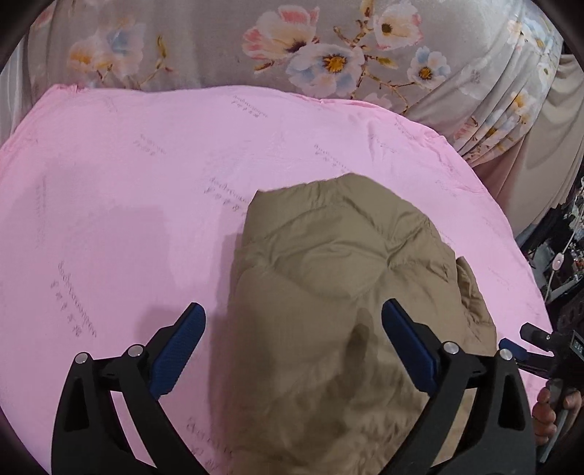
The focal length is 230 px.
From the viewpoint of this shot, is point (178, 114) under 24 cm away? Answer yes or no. No
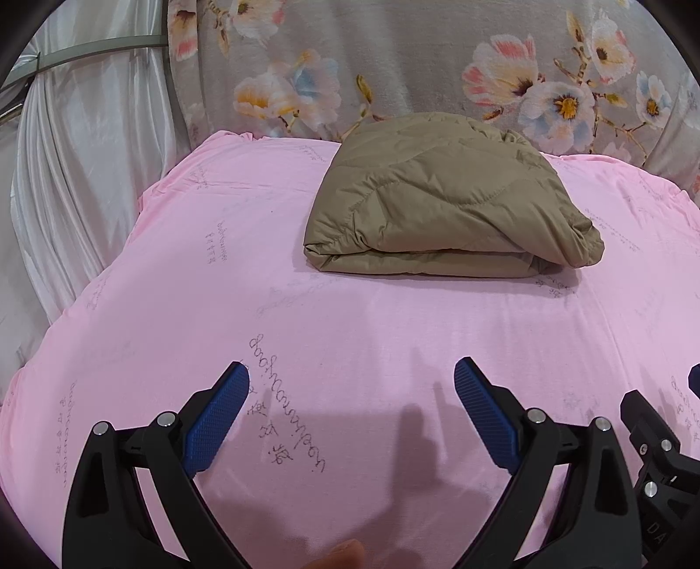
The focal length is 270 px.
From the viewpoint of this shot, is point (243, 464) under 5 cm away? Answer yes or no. No
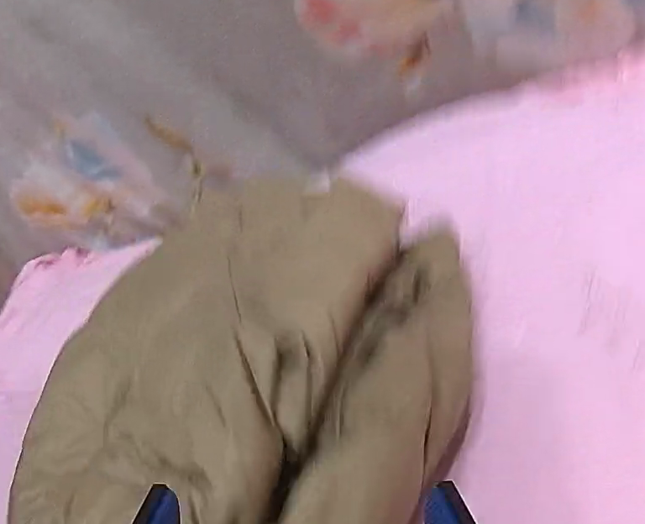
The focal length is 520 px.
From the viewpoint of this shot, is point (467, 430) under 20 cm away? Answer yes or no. No
